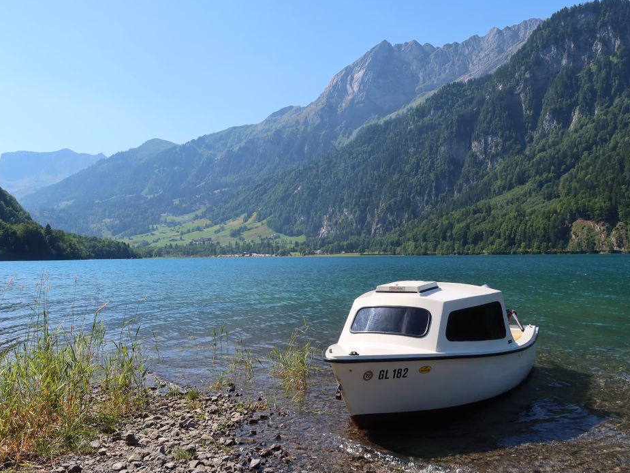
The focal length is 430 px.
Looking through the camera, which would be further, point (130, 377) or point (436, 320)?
point (130, 377)

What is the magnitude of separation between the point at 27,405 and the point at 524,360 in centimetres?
1508

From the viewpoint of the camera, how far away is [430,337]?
11.9 metres

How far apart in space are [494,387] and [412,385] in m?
3.94

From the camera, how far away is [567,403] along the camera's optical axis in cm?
1406

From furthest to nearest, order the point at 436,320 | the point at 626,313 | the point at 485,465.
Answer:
the point at 626,313 → the point at 436,320 → the point at 485,465

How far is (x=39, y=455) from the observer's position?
9.29 m

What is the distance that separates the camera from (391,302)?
519 inches

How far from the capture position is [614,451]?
10.4m

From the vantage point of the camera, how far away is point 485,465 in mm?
9940

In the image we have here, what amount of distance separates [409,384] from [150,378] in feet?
35.6

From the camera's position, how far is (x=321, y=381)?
55.2 ft

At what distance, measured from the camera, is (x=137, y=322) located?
3207 cm

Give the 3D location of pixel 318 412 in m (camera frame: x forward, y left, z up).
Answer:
(13.39, -0.11, -5.41)

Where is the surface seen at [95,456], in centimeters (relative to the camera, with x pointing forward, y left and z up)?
(970, 483, -485)

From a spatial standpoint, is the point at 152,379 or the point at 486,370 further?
the point at 152,379

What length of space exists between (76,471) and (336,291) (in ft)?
151

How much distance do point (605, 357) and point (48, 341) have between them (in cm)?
2215

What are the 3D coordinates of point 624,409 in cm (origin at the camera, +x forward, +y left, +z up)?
(1328, -961, -537)

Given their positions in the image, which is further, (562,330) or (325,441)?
(562,330)

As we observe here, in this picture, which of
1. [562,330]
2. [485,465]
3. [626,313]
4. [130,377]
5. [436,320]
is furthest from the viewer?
[626,313]

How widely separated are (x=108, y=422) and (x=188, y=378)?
234 inches

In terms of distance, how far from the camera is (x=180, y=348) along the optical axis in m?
23.1
